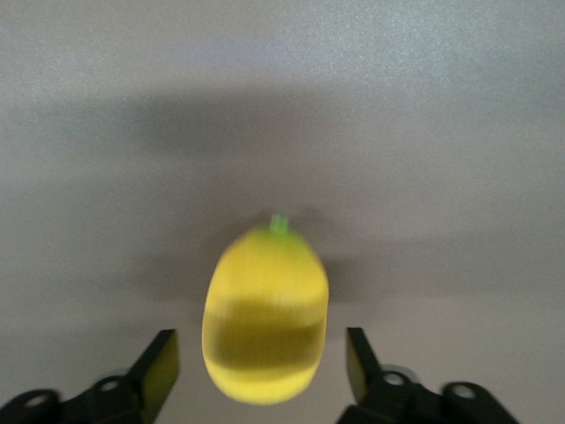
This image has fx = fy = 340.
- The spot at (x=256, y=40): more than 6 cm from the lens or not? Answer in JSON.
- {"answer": true}
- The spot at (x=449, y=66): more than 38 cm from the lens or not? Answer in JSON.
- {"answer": false}
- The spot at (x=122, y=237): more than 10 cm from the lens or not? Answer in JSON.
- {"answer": true}
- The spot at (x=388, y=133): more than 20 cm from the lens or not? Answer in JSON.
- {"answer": false}
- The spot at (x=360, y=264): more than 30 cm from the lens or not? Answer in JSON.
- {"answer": false}
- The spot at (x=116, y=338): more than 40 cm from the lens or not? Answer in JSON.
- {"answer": false}
